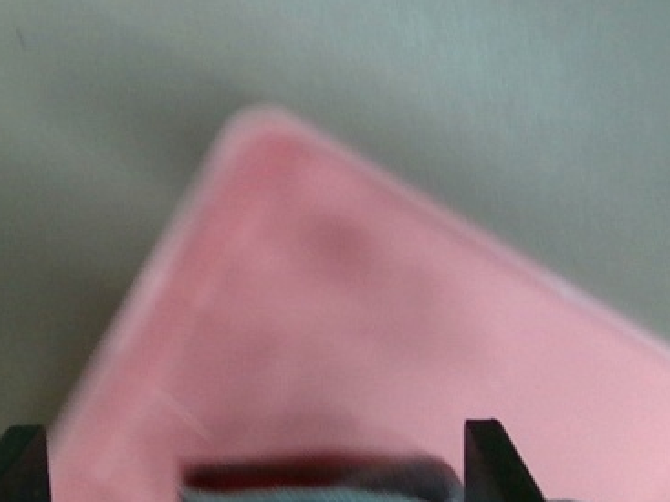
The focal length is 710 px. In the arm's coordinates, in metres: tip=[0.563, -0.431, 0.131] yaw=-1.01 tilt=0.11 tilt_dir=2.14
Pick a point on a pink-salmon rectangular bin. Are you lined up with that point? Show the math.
Pink-salmon rectangular bin: at (314, 309)
Spot straight below the gripper: (311, 282)
Gap right in the image ~ 0.001 m
Gap up in the image ~ -0.011 m
Image right, in the arm's axes = (cos(yaw), sin(yaw)) = (cos(-1.01), sin(-1.01)) = (0.532, -0.847)
Image up, in the arm's axes = (-sin(yaw), cos(yaw)) = (0.847, 0.532)
Move = gap right * image right + gap up * image up = 0.001 * (0.532, -0.847) + (-0.011) * (0.847, 0.532) = (-0.009, -0.007) m
New position = tip + move = (0.563, -0.431) + (-0.009, -0.007) = (0.554, -0.438) m
Distance to move = sqrt((-0.009)**2 + (-0.007)**2) = 0.011 m
Lined up (within 0.02 m)? 0.011 < 0.02, so yes
